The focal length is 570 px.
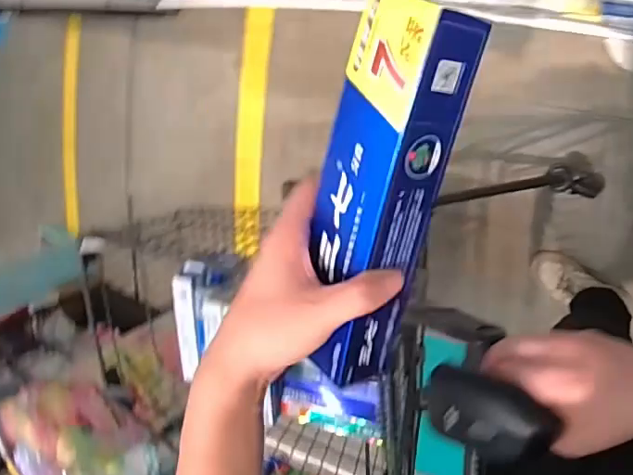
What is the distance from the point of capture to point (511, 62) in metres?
1.290

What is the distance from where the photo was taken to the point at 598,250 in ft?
3.964

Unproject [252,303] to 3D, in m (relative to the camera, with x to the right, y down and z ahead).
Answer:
(-0.037, 0.036, 0.323)

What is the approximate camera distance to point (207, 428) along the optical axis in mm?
317

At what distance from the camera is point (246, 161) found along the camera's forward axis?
5.645 ft

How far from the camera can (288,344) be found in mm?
317

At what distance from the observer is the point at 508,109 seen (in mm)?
1311

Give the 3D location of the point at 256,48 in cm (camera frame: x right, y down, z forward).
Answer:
(-19.9, -53.5, 160.3)

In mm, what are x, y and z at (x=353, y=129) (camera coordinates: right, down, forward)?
(19, -58, 304)

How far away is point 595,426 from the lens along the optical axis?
1.051 feet

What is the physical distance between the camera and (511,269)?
137.7cm

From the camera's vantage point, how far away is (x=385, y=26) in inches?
10.89
